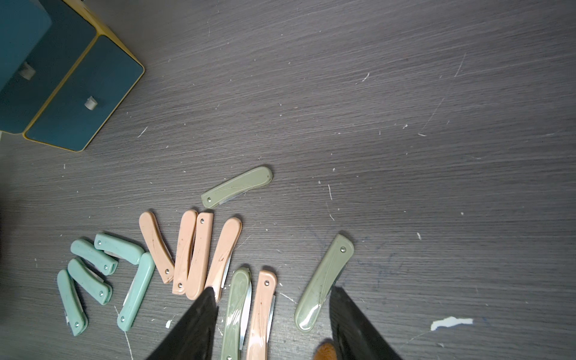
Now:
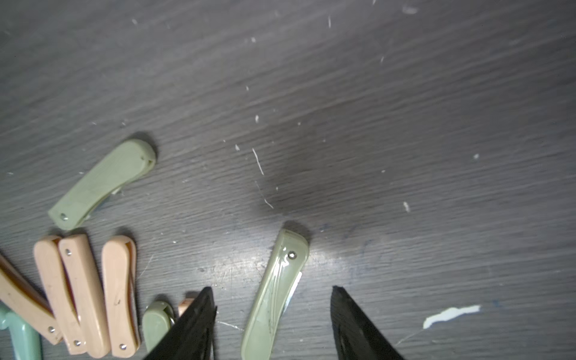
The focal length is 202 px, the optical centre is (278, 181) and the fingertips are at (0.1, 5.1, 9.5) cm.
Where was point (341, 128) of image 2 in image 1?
[381, 183]
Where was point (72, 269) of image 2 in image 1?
[200, 232]
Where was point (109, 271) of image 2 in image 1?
[223, 238]
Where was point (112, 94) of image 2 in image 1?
[257, 144]
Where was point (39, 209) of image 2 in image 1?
[191, 194]
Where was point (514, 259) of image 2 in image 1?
[494, 287]
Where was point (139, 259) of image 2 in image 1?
[240, 237]
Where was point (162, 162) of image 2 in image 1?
[274, 181]
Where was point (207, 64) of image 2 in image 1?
[312, 139]
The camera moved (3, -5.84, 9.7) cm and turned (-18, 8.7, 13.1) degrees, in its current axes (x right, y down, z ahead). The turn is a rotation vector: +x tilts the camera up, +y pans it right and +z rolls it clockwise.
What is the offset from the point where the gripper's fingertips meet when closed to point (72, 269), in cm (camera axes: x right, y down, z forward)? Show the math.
Match in image 1: (200, 232)
Lens distortion: small
With the camera's turn undone = (200, 232) rotated by (18, -8.7, -13.1) degrees = (174, 189)
Shift in x = 174 - 72 = 102 px
Pixels from centre = 174 - 278 = -104 px
Depth = (focal length · move right - pixels from centre · move ahead) / shift = (202 · 3 - (-104) · 9.7) / 102 = (606 - (-1008.8)) / 102 = 1614.8 / 102 = 15.8 cm
Right of the camera ≈ -16.2 cm
Down from the camera ≈ 6.5 cm
Offset = (right, down, depth) - fingertips = (-16.2, 6.5, 15.8) - (0.1, 5.1, 9.5) = (-16.3, 1.4, 6.3) cm
If I closed now, would that point be between the fingertips? no
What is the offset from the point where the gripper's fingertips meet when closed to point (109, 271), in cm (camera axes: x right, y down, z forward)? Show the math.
Match in image 1: (223, 238)
Lens distortion: small
With the camera's turn undone = (223, 238) rotated by (18, -8.7, -13.1) degrees = (199, 189)
Shift in x = 199 - 109 = 90 px
Pixels from centre = 199 - 278 = -79 px
Depth = (focal length · move right - pixels from centre · move ahead) / shift = (202 · 3 - (-79) · 9.7) / 90 = (606 - (-766.3)) / 90 = 1372.3 / 90 = 15.2 cm
Right of the camera ≈ -12.8 cm
Down from the camera ≈ 6.4 cm
Offset = (right, down, depth) - fingertips = (-12.8, 6.4, 15.2) - (0.1, 5.1, 9.5) = (-12.9, 1.3, 5.7) cm
If I closed now, would that point be between the fingertips? no
